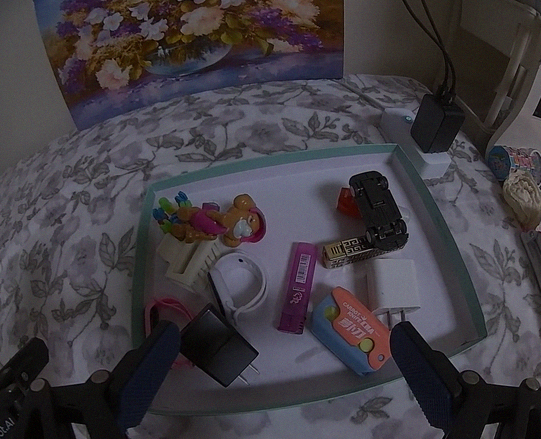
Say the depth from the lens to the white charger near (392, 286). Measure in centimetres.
17.9
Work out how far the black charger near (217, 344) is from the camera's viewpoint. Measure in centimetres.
15.7
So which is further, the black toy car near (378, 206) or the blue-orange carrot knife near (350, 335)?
black toy car
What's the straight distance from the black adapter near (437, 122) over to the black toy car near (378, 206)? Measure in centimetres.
13.2
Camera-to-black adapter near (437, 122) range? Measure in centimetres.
22.3
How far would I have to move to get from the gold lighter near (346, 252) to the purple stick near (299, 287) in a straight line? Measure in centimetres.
5.0
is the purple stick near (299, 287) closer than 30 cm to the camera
Yes.
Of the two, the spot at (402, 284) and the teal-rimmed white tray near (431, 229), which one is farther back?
teal-rimmed white tray near (431, 229)
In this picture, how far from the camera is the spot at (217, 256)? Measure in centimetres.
23.0
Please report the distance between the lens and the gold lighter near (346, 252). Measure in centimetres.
20.6
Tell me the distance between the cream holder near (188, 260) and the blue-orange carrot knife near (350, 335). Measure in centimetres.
14.7
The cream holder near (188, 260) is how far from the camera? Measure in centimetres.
21.4
